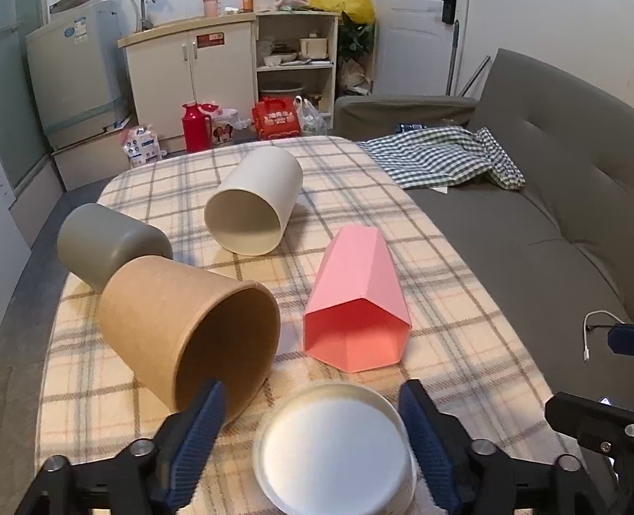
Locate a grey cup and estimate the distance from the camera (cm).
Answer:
[107,245], 20.1 cm

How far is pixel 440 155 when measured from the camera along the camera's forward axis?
2.829ft

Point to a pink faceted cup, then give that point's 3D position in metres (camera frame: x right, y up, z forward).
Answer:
(357, 300), at (0.021, -0.022, 0.165)

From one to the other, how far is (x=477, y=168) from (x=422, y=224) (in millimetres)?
636

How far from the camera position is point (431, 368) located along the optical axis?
0.205m

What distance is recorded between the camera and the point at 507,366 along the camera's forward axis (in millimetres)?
204

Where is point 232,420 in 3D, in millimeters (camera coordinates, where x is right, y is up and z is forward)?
(-52, -98, 172)

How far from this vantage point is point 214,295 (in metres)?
0.139

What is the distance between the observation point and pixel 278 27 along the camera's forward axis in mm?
1619

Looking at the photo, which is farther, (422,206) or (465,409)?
(422,206)

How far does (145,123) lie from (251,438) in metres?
1.917

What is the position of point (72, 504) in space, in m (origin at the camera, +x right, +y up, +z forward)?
(-0.055, -0.052, 0.039)

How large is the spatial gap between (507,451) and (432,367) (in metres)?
0.083

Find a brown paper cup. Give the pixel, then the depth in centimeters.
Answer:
(190, 329), 12.5 centimeters

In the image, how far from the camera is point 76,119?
128.8 cm

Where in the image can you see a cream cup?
(253, 201)

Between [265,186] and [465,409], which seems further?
[265,186]

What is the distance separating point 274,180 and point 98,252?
154 millimetres

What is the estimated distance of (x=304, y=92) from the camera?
192.7 centimetres

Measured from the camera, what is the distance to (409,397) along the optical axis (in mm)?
95

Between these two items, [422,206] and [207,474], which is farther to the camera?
[422,206]
